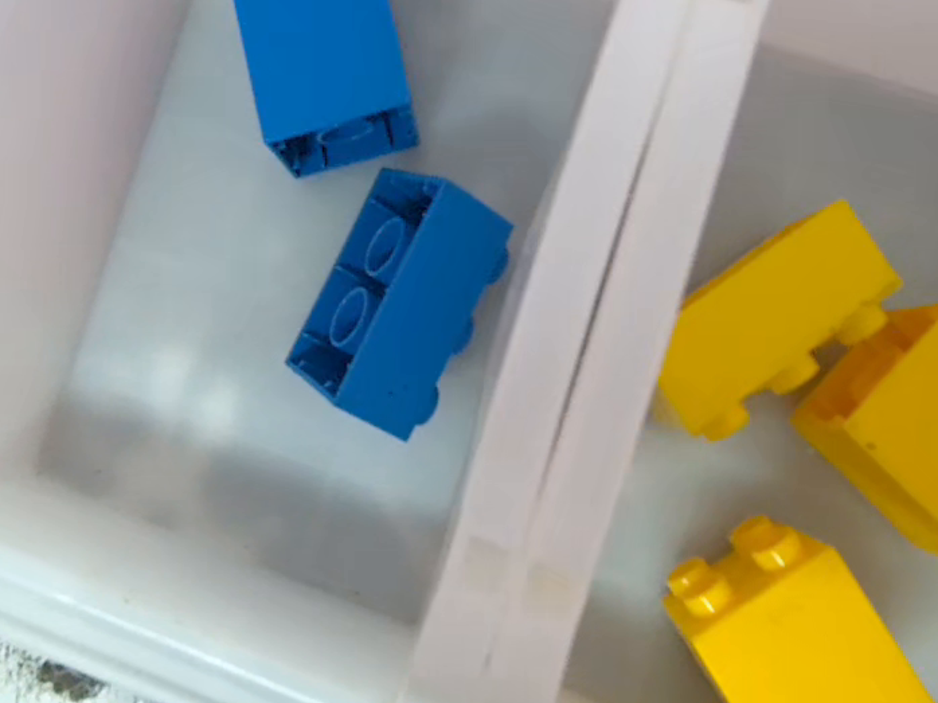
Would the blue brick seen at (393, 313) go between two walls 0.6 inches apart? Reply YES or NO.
NO
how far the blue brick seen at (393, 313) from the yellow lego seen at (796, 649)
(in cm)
Roughly 9.7 centimeters
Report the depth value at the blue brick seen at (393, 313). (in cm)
Roughly 18.4 centimeters
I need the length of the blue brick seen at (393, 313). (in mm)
Roughly 48 millimeters
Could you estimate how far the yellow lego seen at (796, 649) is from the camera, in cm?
Roughly 17.0 centimeters
